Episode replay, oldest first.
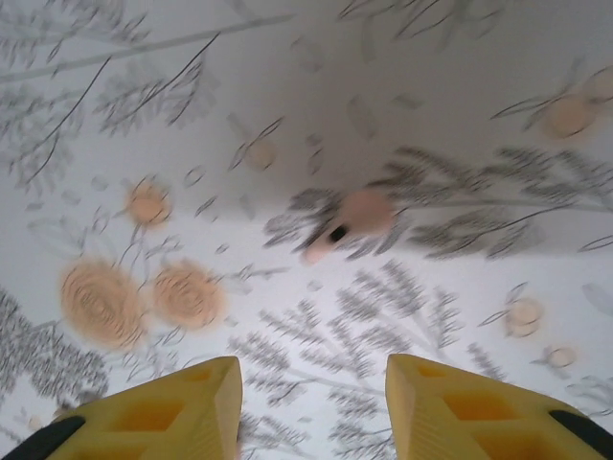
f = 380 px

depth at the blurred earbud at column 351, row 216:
0.123 m
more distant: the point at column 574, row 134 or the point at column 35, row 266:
The point at column 35, row 266
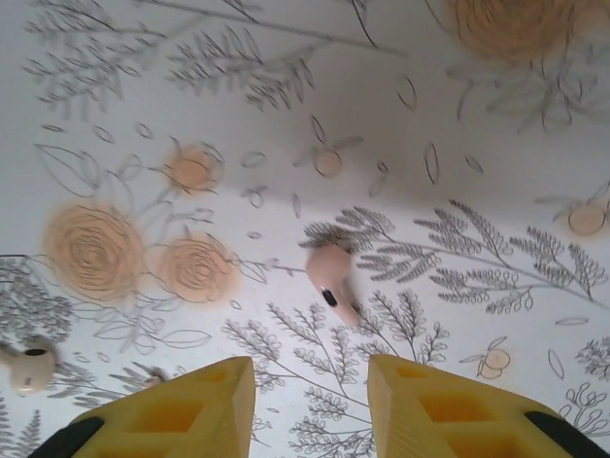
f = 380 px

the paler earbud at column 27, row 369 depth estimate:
0.154 m
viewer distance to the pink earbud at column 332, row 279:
0.139 m
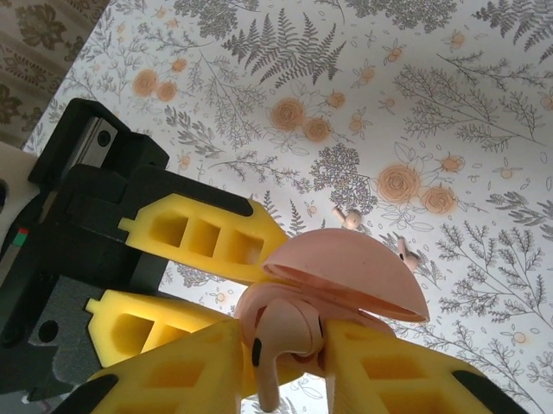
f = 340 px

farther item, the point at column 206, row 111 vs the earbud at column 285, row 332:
The point at column 206, row 111
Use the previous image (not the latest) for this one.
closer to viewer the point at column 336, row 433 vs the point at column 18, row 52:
The point at column 18, row 52
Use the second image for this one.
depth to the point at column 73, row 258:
0.150 m
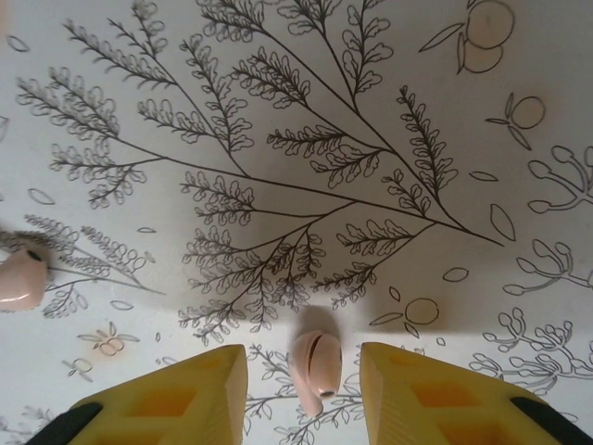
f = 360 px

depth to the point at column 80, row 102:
0.086 m
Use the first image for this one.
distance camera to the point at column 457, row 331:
0.126 m
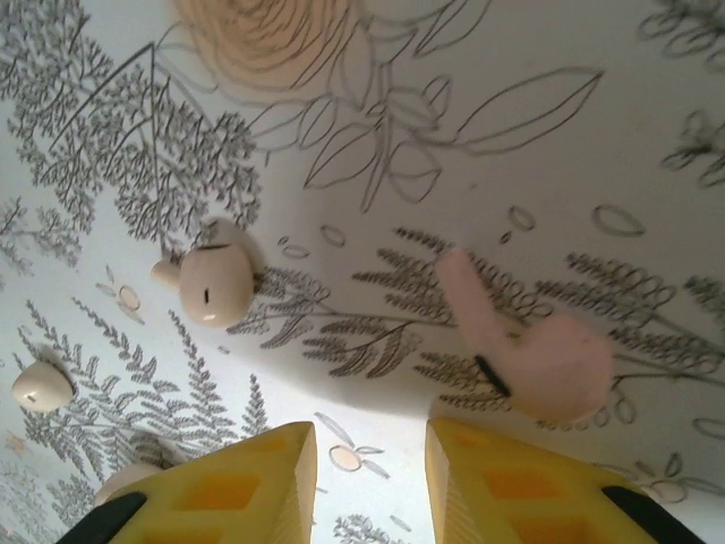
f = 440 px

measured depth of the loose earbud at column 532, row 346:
0.076 m
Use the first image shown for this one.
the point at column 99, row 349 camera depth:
0.166 m
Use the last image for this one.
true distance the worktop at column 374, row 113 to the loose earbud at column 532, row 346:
0.048 m
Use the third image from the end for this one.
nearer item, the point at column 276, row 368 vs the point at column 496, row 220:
The point at column 276, row 368
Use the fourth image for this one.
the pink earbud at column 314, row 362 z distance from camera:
0.094 m
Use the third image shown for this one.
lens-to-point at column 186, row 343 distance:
0.076 m
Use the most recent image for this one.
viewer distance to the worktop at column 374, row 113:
0.073 m
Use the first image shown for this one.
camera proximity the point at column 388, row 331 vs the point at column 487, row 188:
The point at column 487, row 188
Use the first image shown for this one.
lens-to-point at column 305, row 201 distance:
0.125 m
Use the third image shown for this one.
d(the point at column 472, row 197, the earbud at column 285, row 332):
0.303 m
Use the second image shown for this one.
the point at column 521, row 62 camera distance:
0.116 m
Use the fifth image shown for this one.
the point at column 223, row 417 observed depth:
0.125 m
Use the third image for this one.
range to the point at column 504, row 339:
0.298 m
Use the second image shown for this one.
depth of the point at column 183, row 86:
0.127 m
